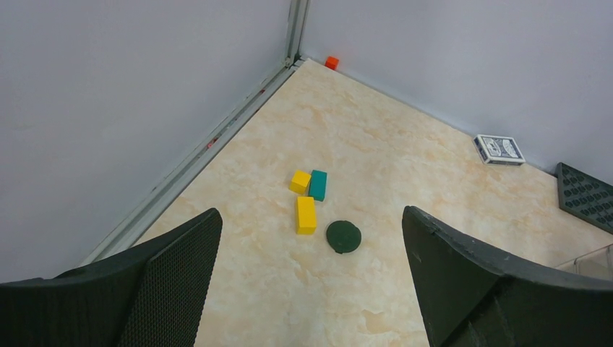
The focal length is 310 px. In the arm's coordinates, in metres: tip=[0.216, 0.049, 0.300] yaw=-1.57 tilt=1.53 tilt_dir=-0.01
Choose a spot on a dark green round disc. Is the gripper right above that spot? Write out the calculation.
Dark green round disc: pixel (343, 235)
Where the gripper would land: (260, 333)
Gap right in the image ≈ 0.109 m
Gap up in the image ≈ 0.135 m
Image right, in the arm's axes = (cos(yaw), sin(yaw)) = (cos(-1.57), sin(-1.57)) = (0.001, -1.000)
Image up, in the arm's axes = (-sin(yaw), cos(yaw)) = (1.000, 0.001)
Move = gap right · image right + gap up · image up = 0.109 · (0.001, -1.000) + 0.135 · (1.000, 0.001) = (0.135, -0.109) m
New position = tip + move = (0.216, 0.049) + (0.135, -0.109) = (0.351, -0.060) m
Length of the move = √(0.135² + (-0.109)²) = 0.174 m
Lined up (within 0.02 m)? 0.174 ≥ 0.02, so no
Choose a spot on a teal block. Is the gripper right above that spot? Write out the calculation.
Teal block: pixel (318, 175)
Where the gripper would land: (260, 333)
Gap right in the image ≈ 0.069 m
Gap up in the image ≈ 0.235 m
Image right, in the arm's axes = (cos(yaw), sin(yaw)) = (cos(-1.57), sin(-1.57)) = (0.001, -1.000)
Image up, in the arm's axes = (-sin(yaw), cos(yaw)) = (1.000, 0.001)
Move = gap right · image right + gap up · image up = 0.069 · (0.001, -1.000) + 0.235 · (1.000, 0.001) = (0.235, -0.069) m
New position = tip + move = (0.216, 0.049) + (0.235, -0.069) = (0.451, -0.020) m
Length of the move = √(0.235² + (-0.069)²) = 0.245 m
Lined up (within 0.02 m)? 0.245 ≥ 0.02, so no
